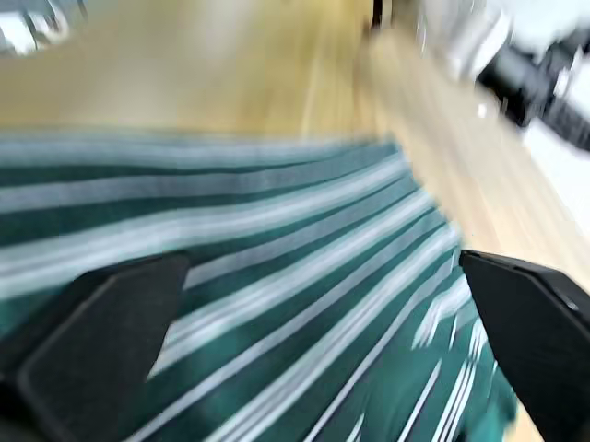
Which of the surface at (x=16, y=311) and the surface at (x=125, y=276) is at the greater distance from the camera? surface at (x=16, y=311)
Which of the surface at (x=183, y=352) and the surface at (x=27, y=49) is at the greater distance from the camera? surface at (x=27, y=49)
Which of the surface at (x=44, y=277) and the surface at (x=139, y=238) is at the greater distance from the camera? surface at (x=139, y=238)
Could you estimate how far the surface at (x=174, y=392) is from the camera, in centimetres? 12.4
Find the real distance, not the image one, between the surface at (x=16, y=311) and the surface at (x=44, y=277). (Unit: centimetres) 1.6
